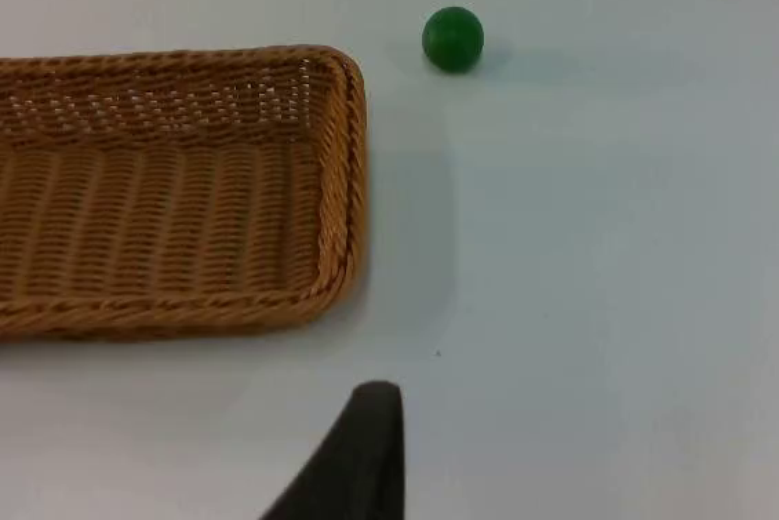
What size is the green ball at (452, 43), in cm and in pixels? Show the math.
Real span ≈ 4.3 cm
Edges: (452, 7), (452, 72)
Apparent span = 72 - 7 = 65 px
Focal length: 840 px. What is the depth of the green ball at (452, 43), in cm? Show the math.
Depth = focal length * real span / apparent span = 840 * 4.3 / 65 = 55.6 cm
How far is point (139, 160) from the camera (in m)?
0.53
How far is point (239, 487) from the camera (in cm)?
40.1
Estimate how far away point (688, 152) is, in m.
0.54
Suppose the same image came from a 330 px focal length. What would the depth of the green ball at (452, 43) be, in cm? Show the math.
Depth = focal length * real span / apparent span = 330 * 4.3 / 65 = 21.8 cm
